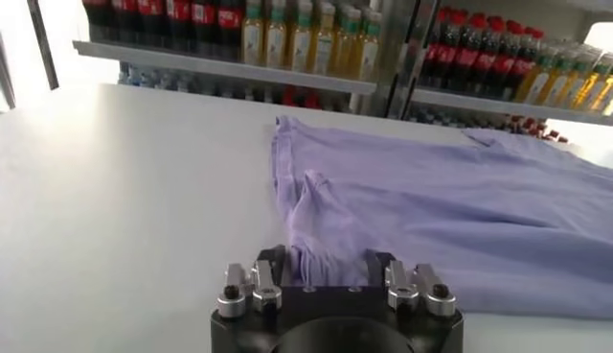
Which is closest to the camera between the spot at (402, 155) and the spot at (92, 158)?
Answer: the spot at (92, 158)
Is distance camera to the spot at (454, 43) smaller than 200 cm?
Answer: yes
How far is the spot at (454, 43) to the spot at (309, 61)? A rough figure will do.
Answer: around 47 cm
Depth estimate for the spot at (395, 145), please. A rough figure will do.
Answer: around 42 cm
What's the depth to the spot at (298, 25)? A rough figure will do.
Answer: around 93 cm
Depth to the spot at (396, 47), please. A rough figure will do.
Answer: around 92 cm
